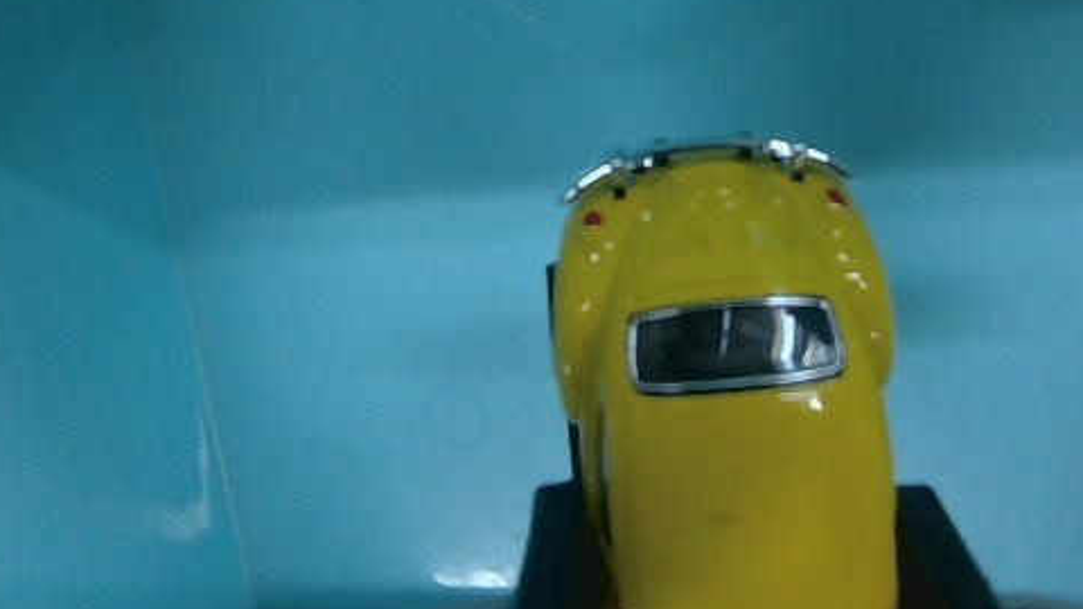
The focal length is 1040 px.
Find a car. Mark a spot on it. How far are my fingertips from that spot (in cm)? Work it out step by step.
Where the fingertips would meet: at (738, 551), depth ~ 16.0 cm
Car: at (723, 292), depth ~ 13.1 cm
Ahead = object depth - fingertip depth = 13.1 - 16.0 = -2.9 cm
Right of the fingertips ~ -0.4 cm
Down from the fingertips ~ -4.3 cm
Total distance = sqrt(ahead**2 + right**2 + down**2) = sqrt((-2.9)**2 + (-0.4)**2 + (-4.3)**2) = 5.2 cm
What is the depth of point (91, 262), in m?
0.215
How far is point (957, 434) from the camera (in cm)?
21.2
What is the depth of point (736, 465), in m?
0.127
